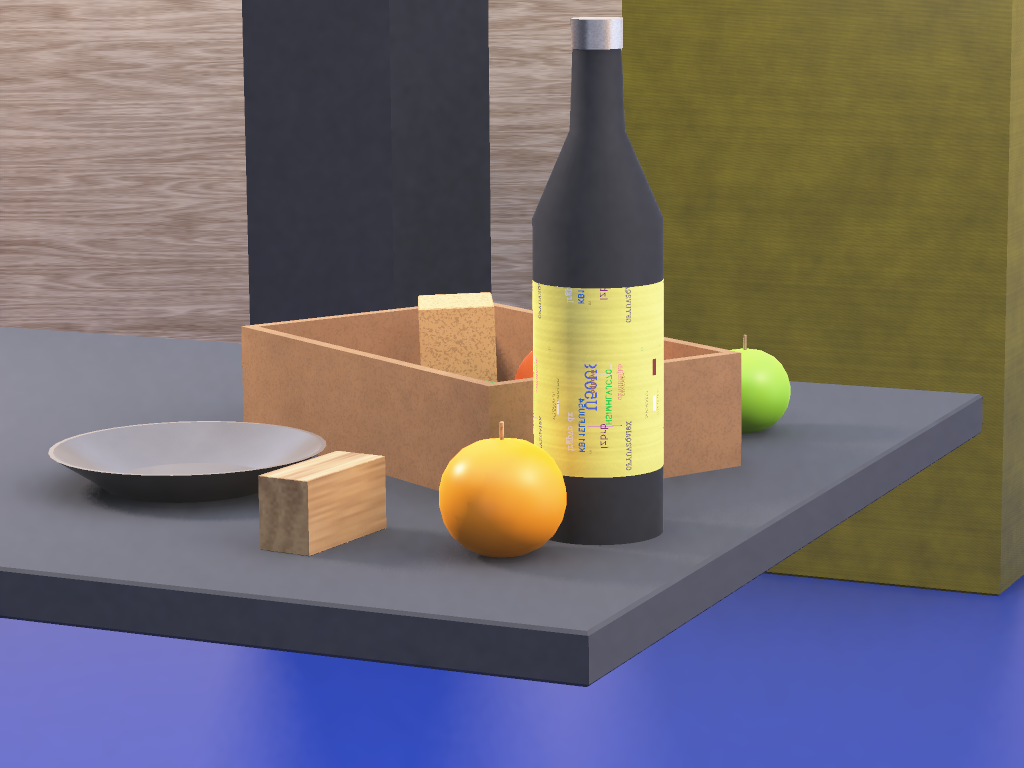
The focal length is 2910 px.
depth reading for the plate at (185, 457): 6.3 feet.
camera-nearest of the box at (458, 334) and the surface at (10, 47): The box at (458, 334).
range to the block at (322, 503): 5.5 feet.
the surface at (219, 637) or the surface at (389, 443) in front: The surface at (219, 637).
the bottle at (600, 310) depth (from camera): 5.4 feet.
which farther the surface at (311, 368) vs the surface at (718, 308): The surface at (718, 308).
